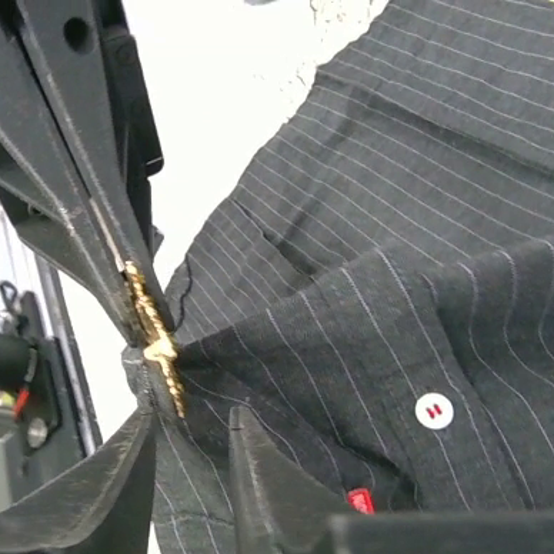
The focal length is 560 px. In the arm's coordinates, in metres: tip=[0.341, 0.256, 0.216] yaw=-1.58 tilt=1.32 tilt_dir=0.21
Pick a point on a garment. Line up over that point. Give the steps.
Garment: at (447, 232)
Where the gripper would land: (457, 483)
Error right in the image ≈ 0.019 m
Error up in the image ≈ 0.140 m
Image right, in the arm's axes = (cos(yaw), sin(yaw)) = (cos(-1.58), sin(-1.58)) = (-0.009, -1.000)
Image up, in the arm's axes = (-sin(yaw), cos(yaw)) = (1.000, -0.009)
Move = error right * image right + error up * image up = 0.019 * (-0.009, -1.000) + 0.140 * (1.000, -0.009) = (0.140, -0.020) m
New position = tip + move = (0.341, 0.256) + (0.140, -0.020) = (0.481, 0.236) m
Distance to move = sqrt(0.140^2 + (-0.020)^2) = 0.141 m
Lined up already (within 0.02 m)? 0.141 >= 0.02, so no
